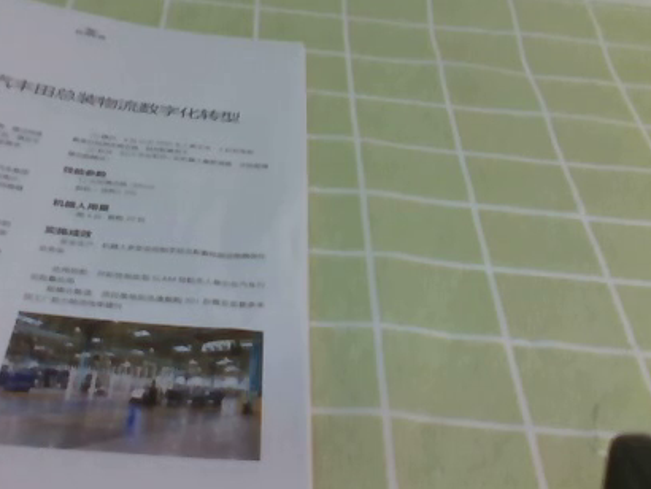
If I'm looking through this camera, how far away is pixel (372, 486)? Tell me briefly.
The distance from the camera to pixel (372, 486) is 29 cm.
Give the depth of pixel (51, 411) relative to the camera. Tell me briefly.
Pixel (51, 411) lies at roughly 29 cm from the camera.
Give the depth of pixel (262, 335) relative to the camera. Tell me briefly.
The distance between the lens and pixel (262, 335) is 33 cm.
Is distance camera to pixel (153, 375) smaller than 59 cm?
Yes
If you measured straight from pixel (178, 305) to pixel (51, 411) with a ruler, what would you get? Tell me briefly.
The distance from pixel (178, 305) to pixel (51, 411) is 6 cm.
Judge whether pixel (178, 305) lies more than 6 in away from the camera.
Yes
